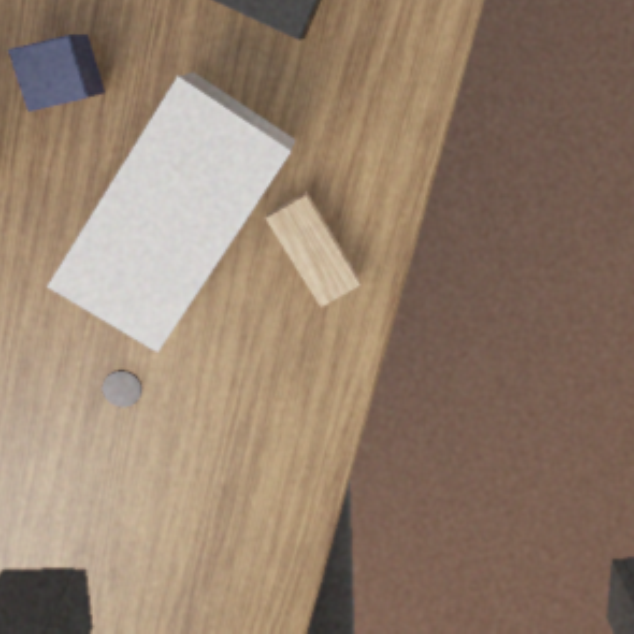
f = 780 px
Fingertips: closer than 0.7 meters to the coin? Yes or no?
yes

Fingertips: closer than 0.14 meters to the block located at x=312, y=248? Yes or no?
no

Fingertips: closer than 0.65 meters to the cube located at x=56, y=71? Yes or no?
yes

